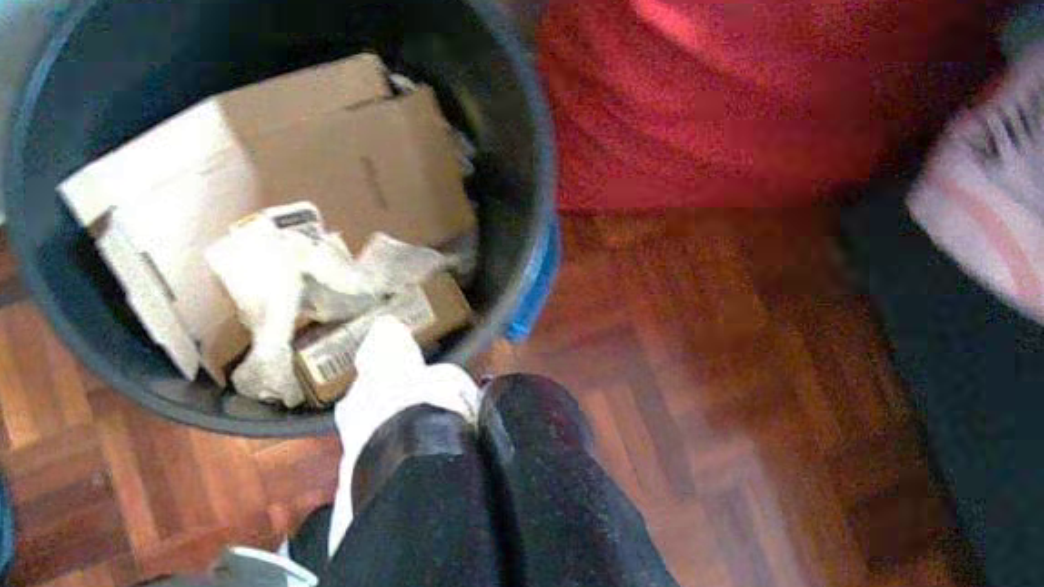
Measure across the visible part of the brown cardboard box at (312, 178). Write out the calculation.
True size ≈ 23.8 cm
Opposite edges: (126, 292), (436, 103)
Apparent size = sqrt((436 - 126)^2 + (292 - 103)^2) = 363 px
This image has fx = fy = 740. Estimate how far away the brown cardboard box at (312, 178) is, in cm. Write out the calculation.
Distance = focal length * true size / apparent size = 740 * 23.8 / 363 = 48.5 cm
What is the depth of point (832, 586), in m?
0.673
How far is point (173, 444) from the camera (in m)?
0.665
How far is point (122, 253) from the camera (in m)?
0.463
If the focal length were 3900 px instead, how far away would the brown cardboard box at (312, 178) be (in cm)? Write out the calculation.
Distance = focal length * true size / apparent size = 3900 * 23.8 / 363 = 255.7 cm
